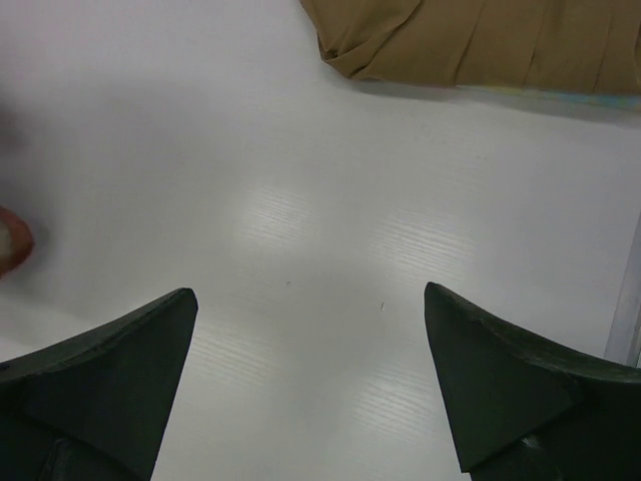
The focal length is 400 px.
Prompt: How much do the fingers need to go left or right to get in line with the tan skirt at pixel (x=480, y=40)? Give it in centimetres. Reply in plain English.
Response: Taken left-right from the claw, the tan skirt at pixel (x=480, y=40) is located 13.0 centimetres right.

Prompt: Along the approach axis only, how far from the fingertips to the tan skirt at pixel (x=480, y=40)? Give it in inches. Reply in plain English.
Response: For the fingertips to be even with the tan skirt at pixel (x=480, y=40), the arm must advance 9.4 inches.

